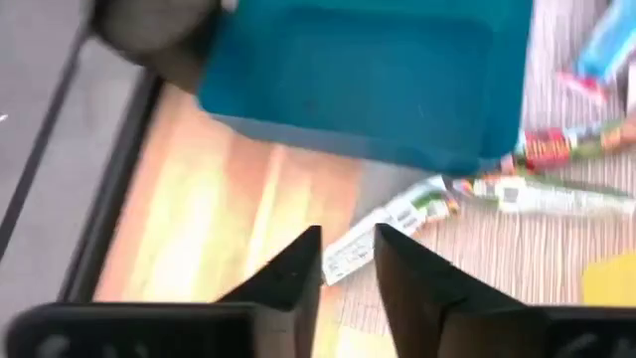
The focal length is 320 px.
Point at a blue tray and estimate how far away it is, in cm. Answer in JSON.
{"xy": [381, 80], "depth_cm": 32.0}
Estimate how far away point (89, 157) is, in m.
0.366
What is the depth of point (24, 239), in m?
0.354
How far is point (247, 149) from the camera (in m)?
0.328
